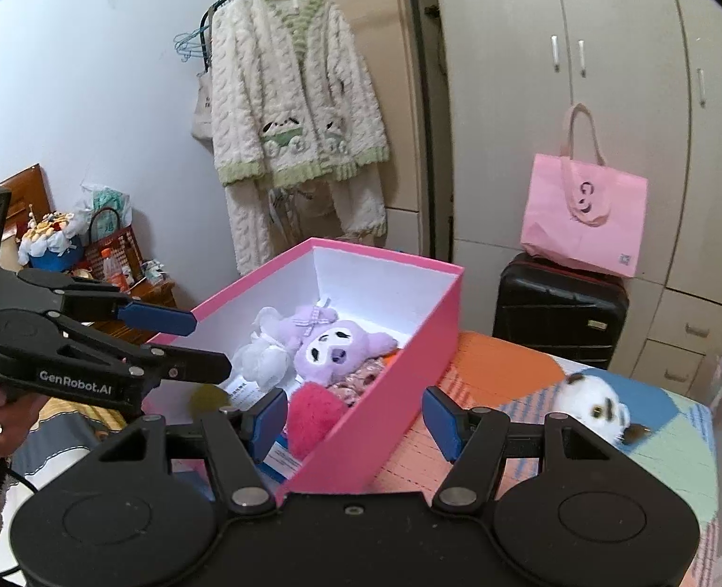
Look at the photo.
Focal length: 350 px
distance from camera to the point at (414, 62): 100.2 centimeters.
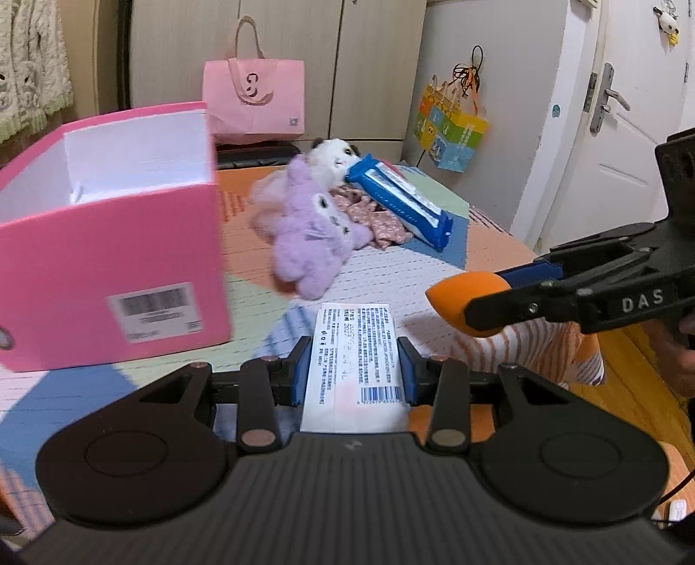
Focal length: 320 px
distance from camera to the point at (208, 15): 70.3 centimeters.
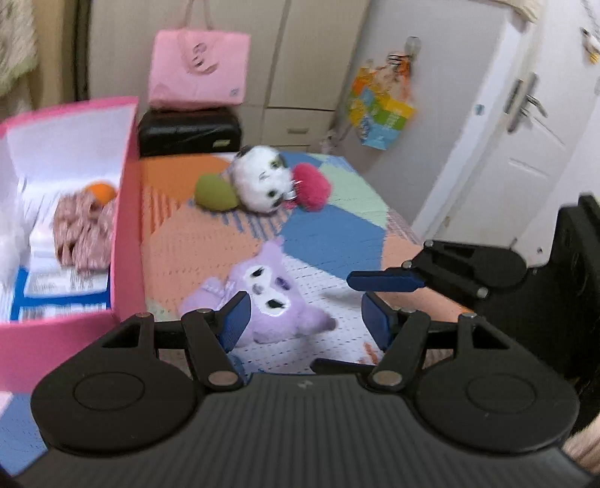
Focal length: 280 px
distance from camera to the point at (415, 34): 74.0 centimeters.
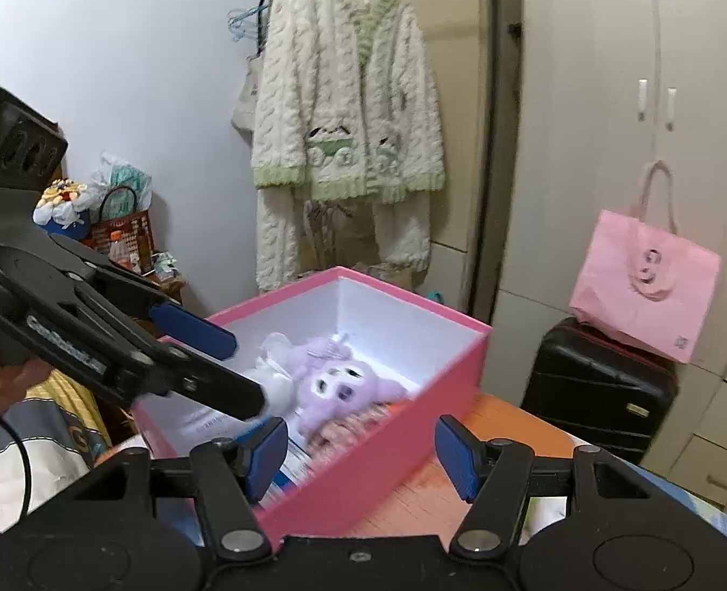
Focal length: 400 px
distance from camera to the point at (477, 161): 115.8 centimeters.
